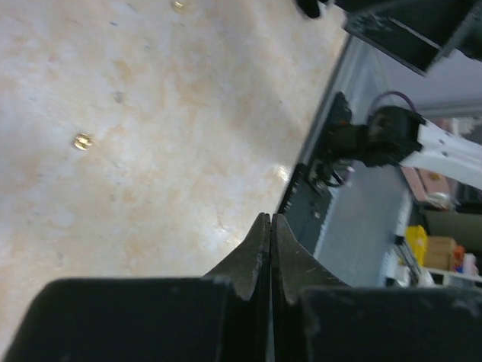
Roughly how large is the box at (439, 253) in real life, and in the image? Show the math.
True size: about 31.8 cm
Opposite edges: (437, 268), (443, 236)
Size in the image = sqrt((443 - 437)^2 + (268 - 236)^2) = 33 px
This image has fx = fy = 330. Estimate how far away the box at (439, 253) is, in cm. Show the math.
Depth = focal length * true size / size in the image = 330 * 31.8 / 33 = 318.0 cm
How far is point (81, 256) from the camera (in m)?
0.268
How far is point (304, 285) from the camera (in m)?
0.073
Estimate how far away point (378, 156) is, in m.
0.500
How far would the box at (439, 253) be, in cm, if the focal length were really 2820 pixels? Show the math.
Depth = focal length * true size / size in the image = 2820 * 31.8 / 33 = 2717.5 cm
